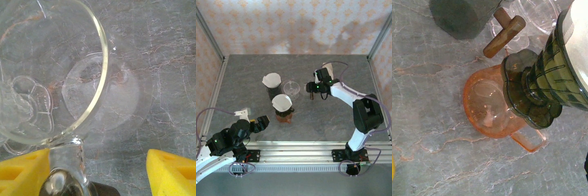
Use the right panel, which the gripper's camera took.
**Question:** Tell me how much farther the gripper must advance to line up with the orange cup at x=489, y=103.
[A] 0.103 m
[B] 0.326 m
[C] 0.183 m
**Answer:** C

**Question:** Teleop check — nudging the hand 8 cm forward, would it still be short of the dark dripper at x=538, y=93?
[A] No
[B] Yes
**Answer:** B

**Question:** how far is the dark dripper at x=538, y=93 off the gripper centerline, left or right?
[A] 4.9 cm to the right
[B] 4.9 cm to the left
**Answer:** A

